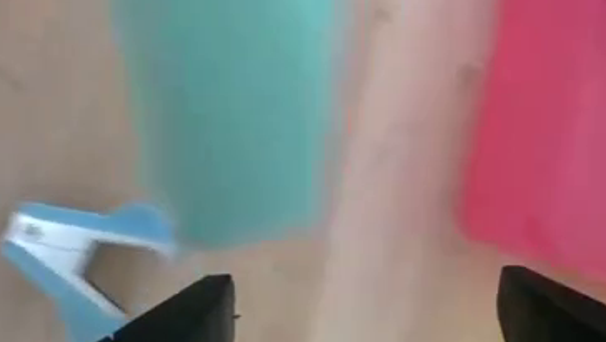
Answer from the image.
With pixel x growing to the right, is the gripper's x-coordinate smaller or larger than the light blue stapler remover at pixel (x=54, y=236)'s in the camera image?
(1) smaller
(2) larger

(2) larger

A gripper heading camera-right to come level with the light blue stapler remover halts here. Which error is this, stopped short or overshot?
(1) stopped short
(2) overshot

(2) overshot

